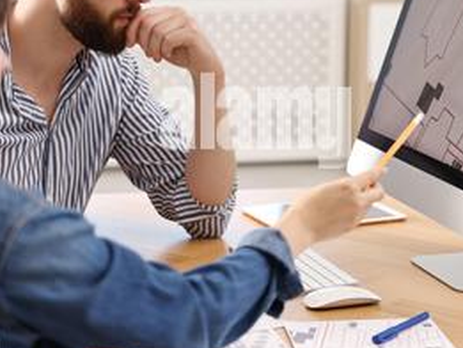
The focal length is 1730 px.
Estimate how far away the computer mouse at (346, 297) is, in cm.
244.3
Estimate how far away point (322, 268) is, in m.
2.572
